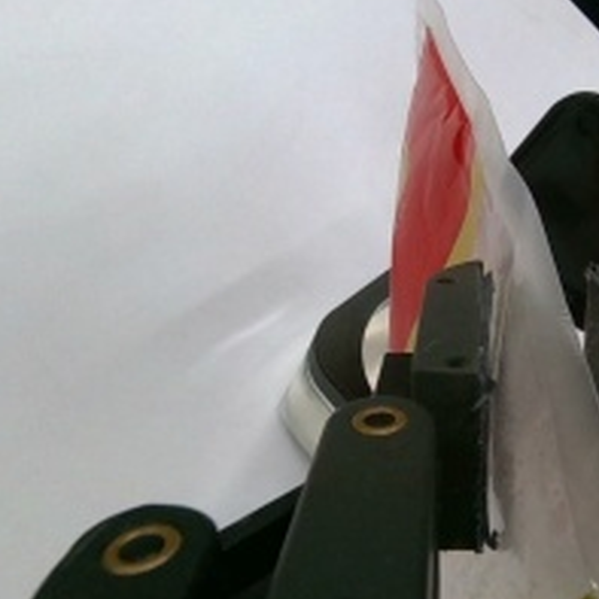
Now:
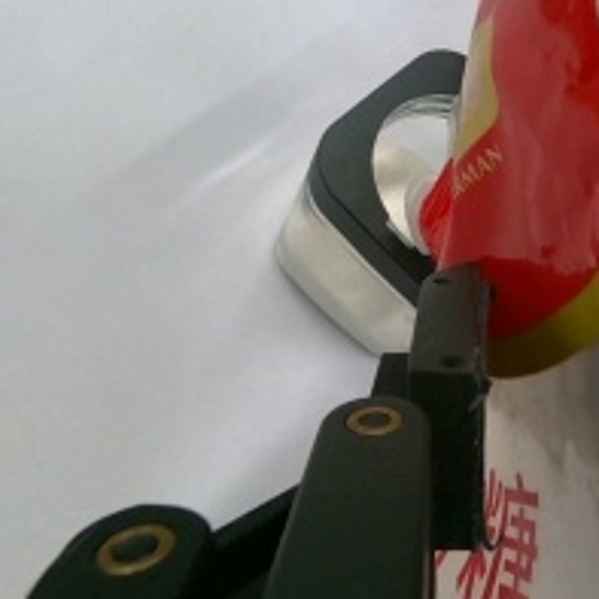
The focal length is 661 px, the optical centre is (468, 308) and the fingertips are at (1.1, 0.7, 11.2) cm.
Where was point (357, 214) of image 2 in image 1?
[345, 390]
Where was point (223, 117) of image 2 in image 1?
[247, 288]
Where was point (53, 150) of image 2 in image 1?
[99, 313]
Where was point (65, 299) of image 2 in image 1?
[91, 445]
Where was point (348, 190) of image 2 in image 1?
[339, 368]
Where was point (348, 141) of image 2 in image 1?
[342, 326]
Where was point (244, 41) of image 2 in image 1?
[273, 222]
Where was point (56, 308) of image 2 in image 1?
[82, 454]
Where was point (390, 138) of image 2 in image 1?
[378, 322]
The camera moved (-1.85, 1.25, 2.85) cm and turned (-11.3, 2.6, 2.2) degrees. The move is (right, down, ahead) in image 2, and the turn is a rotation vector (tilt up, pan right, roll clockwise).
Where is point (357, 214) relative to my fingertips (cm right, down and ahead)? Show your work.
Same point in image 1: (345, 390)
Lens distortion: small
With the camera's turn undone = (345, 390) rotated by (11.3, -2.6, -2.2) degrees = (315, 265)
Shift in y = 265 - 214 = 51 px
Pixels from centre = 265 - 308 = -43 px
Depth = (focal length * move down - pixels from centre * move ahead) / shift = (661 * 1.25 - (-43) * 2.85) / 51 = (826.25 - (-122.55)) / 51 = 948.8 / 51 = 18.6 cm
Right of the camera = (x - centre x) * depth / focal length = (357 - 468) * 18.6 / 661 = -3.1 cm
Down from the camera = (y - centre y) * depth / focal length = (214 - 308) * 18.6 / 661 = -2.6 cm
From the fingertips = (right, down, depth) - fingertips = (-3.1, -2.6, 18.6) - (1.1, 0.7, 11.2) = (-4.2, -3.3, 7.4) cm
Between the fingers? no
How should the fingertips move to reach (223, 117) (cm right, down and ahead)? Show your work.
Same point in image 1: (247, 288)
Lens distortion: small
With the camera's turn undone = (247, 288) rotated by (11.3, -2.6, -2.2) degrees = (204, 163)
Shift in y = 163 - 117 = 46 px
Pixels from centre = 163 - 308 = -145 px
Depth = (focal length * move down - pixels from centre * move ahead) / shift = (661 * 1.25 - (-145) * 2.85) / 46 = (826.25 - (-413.25)) / 46 = 1239.5 / 46 = 26.9 cm
Right of the camera = (x - centre x) * depth / focal length = (223 - 468) * 26.9 / 661 = -10.0 cm
Down from the camera = (y - centre y) * depth / focal length = (117 - 308) * 26.9 / 661 = -7.8 cm
From the fingertips = (right, down, depth) - fingertips = (-10.0, -7.8, 26.9) - (1.1, 0.7, 11.2) = (-11.1, -8.5, 15.7) cm
Between the fingers? no
